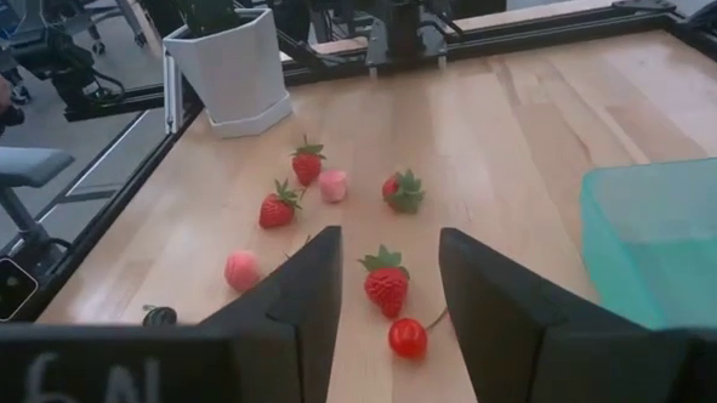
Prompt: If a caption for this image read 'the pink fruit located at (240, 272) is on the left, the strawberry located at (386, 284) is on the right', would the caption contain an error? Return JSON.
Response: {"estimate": "no"}

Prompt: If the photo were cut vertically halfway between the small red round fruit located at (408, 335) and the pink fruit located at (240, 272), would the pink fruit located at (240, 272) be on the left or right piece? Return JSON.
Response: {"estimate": "left"}

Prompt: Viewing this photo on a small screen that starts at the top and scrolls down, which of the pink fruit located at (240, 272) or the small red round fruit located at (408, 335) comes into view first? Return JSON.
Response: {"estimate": "the pink fruit"}

